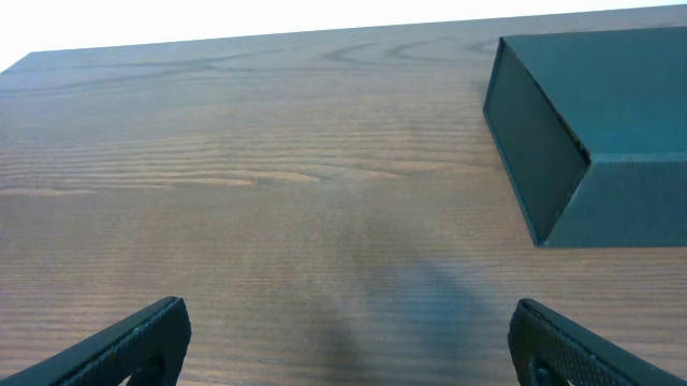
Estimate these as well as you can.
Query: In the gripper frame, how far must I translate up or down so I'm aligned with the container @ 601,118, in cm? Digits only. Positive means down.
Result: -2.1
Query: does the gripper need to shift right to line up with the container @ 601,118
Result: yes
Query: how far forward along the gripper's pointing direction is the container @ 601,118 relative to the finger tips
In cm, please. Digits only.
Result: 13.9
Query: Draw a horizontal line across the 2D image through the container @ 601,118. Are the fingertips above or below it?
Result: below
